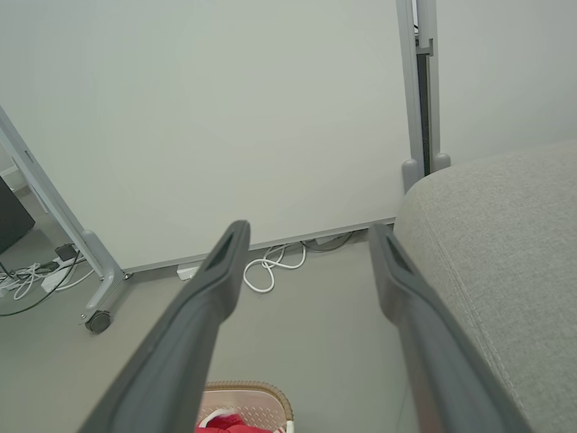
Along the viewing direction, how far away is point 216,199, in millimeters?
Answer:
833 mm.
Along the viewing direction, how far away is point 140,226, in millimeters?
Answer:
906 mm.
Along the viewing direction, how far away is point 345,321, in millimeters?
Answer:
673 mm.
